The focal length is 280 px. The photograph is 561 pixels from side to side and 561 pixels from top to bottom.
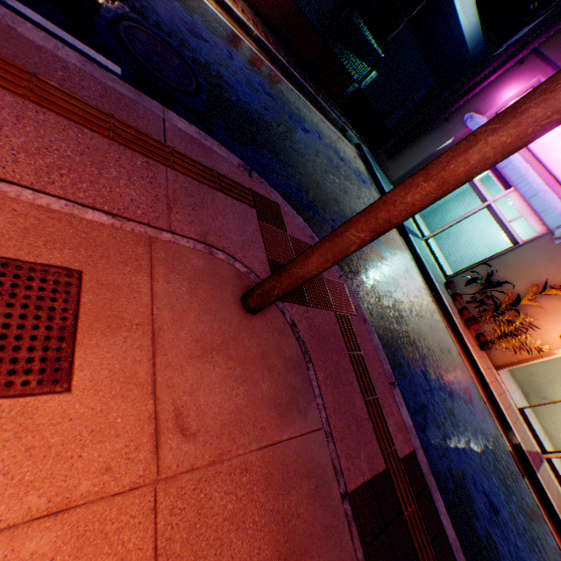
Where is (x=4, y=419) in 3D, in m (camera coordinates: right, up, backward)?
(-1.10, -0.55, -1.12)

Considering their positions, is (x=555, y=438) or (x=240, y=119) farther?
(x=555, y=438)

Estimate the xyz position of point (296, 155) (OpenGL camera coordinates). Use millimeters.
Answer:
(339, 2608, -5855)

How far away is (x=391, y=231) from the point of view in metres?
8.83

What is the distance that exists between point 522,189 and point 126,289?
1103 centimetres

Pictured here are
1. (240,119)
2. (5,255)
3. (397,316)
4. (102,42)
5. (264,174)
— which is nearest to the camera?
(5,255)

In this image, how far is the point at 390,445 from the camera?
288 cm

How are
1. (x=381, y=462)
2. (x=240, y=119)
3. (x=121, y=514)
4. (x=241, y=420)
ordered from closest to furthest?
(x=121, y=514), (x=241, y=420), (x=381, y=462), (x=240, y=119)

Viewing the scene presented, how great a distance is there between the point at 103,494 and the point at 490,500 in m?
5.91

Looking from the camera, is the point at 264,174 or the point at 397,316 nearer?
the point at 264,174

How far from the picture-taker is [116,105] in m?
2.42

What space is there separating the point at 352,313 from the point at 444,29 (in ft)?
137

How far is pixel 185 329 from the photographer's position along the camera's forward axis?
6.15 feet

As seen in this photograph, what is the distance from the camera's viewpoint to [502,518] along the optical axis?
14.8 feet

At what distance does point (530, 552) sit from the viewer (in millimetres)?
4656

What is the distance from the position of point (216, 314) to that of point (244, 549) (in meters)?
1.36

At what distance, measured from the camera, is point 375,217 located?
1643 millimetres

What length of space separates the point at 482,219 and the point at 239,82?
39.5 feet

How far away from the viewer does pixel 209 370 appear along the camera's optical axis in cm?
186

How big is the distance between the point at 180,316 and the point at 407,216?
5.09 feet

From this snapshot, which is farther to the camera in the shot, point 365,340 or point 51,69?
point 365,340

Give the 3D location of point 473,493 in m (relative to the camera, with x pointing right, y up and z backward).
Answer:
(2.91, -3.20, -4.22)

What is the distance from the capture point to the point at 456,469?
4.18 metres
